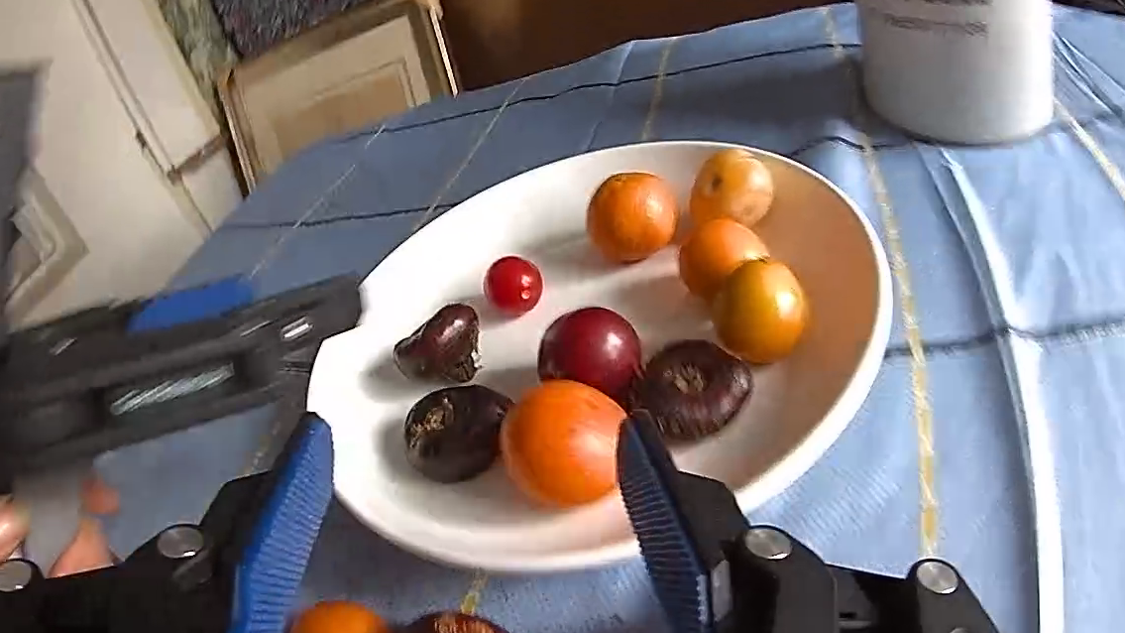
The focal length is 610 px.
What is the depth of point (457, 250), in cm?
35.1
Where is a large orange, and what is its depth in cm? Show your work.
Position in the image: (559, 433)
Edge pixels: (552, 505), (568, 380)
Span in the image = sqrt((568 - 552)^2 + (505 - 380)^2) = 126 px
Actual span: about 4.2 cm
Distance = focal length * actual span / span in the image = 610 * 4.2 / 126 = 20.3 cm
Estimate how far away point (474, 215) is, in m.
0.357
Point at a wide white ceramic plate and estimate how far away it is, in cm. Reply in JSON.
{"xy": [807, 397], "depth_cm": 18.7}
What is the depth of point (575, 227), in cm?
34.4
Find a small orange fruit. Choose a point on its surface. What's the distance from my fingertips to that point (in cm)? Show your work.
Where the fingertips would meet: pixel (483, 437), depth: about 12.9 cm
Small orange fruit: pixel (630, 222), depth: about 28.1 cm
Forward = object depth - fingertip depth = 28.1 - 12.9 = 15.2 cm
Right of the fingertips: about 7.1 cm
Down from the fingertips: about -5.9 cm
Straight-line distance = sqrt(forward^2 + right^2 + down^2) = sqrt(15.2^2 + 7.1^2 + (-5.9)^2) = 17.8 cm
